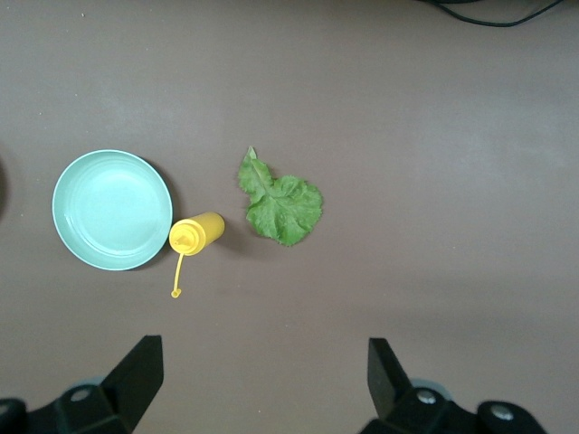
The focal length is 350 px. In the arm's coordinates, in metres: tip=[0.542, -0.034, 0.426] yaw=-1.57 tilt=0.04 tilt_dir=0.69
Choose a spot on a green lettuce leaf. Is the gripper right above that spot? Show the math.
Green lettuce leaf: at (284, 210)
Going straight down, the gripper lands at: (289, 233)
Gap right in the picture ≈ -0.008 m
Gap up in the picture ≈ 0.039 m
Picture right, in the arm's axes = (cos(yaw), sin(yaw)) = (cos(-1.57), sin(-1.57)) = (0.001, -1.000)
Picture up, in the arm's axes = (-sin(yaw), cos(yaw)) = (1.000, 0.001)
Move = gap right · picture right + gap up · picture up = -0.008 · (0.001, -1.000) + 0.039 · (1.000, 0.001) = (0.039, 0.008) m
New position = tip + move = (0.542, -0.034) + (0.039, 0.008) = (0.581, -0.026) m
Length of the move = √(0.039² + 0.008²) = 0.040 m
Lined up (within 0.02 m)? 0.040 ≥ 0.02, so no
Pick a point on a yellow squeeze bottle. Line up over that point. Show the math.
Yellow squeeze bottle: at (195, 232)
Going straight down, the gripper lands at: (289, 233)
Gap right in the picture ≈ -0.114 m
Gap up in the picture ≈ 0.020 m
Picture right, in the arm's axes = (cos(yaw), sin(yaw)) = (cos(-1.57), sin(-1.57)) = (0.001, -1.000)
Picture up, in the arm's axes = (-sin(yaw), cos(yaw)) = (1.000, 0.001)
Move = gap right · picture right + gap up · picture up = -0.114 · (0.001, -1.000) + 0.020 · (1.000, 0.001) = (0.020, 0.114) m
New position = tip + move = (0.542, -0.034) + (0.020, 0.114) = (0.562, 0.080) m
Length of the move = √(0.020² + 0.114²) = 0.116 m
Lined up to begin with (within 0.02 m)? 0.116 ≥ 0.02, so no
